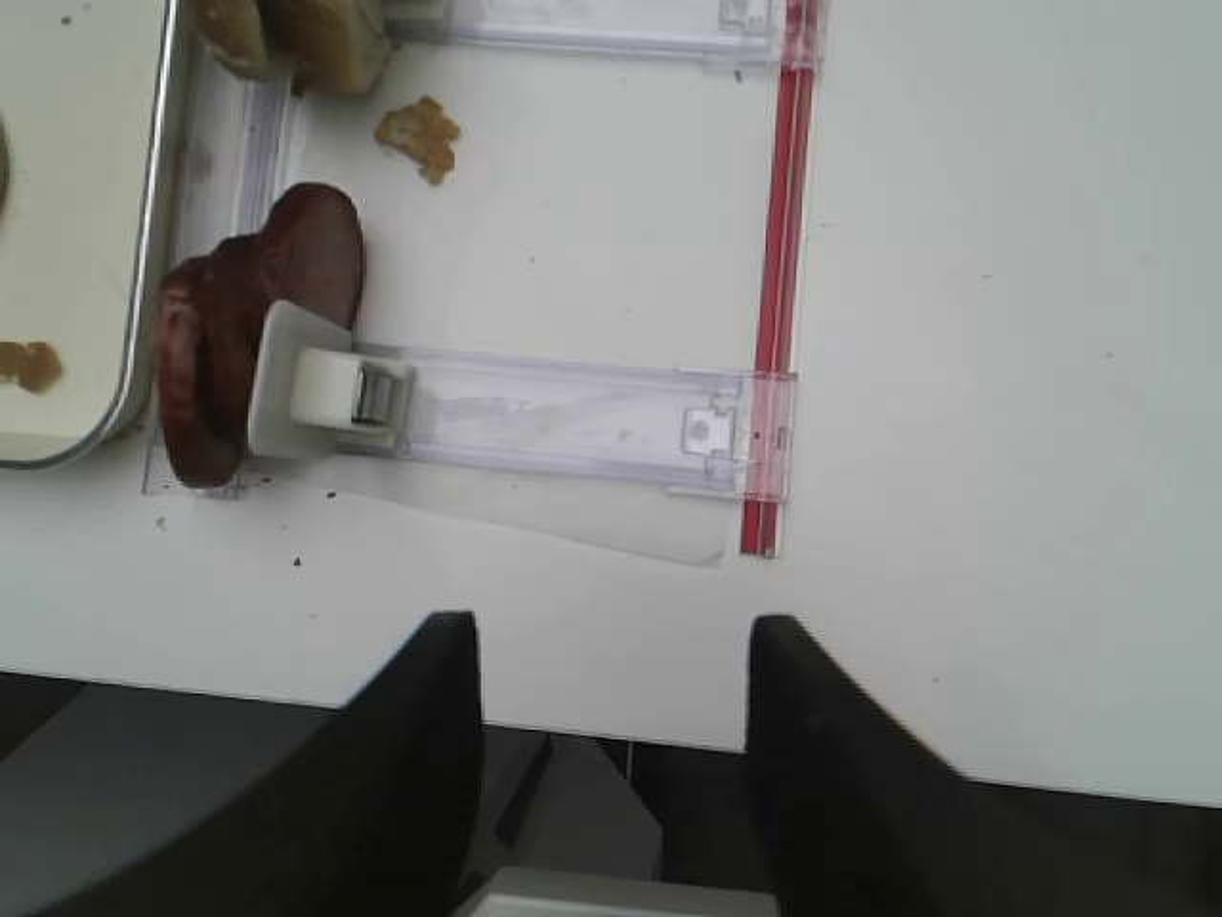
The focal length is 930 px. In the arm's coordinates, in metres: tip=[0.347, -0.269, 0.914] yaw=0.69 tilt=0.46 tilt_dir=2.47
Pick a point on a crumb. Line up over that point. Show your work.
Crumb: pixel (417, 128)
Where the gripper would land: (666, 578)
Gap right in the image: about -0.077 m
Gap up in the image: about 0.138 m
Image right, in the arm's axes = (cos(yaw), sin(yaw)) = (cos(0.69), sin(0.69)) = (0.771, 0.637)
Image up, in the arm's axes = (-sin(yaw), cos(yaw)) = (-0.637, 0.771)
Move = gap right * image right + gap up * image up = -0.077 * (0.771, 0.637) + 0.138 * (-0.637, 0.771) = (-0.147, 0.057) m
Target = tip + move = (0.347, -0.269) + (-0.147, 0.057) = (0.200, -0.212) m
Distance to move = sqrt((-0.147)^2 + 0.057^2) = 0.158 m
Lined up before the move (within 0.02 m)? 0.158 >= 0.02, so no
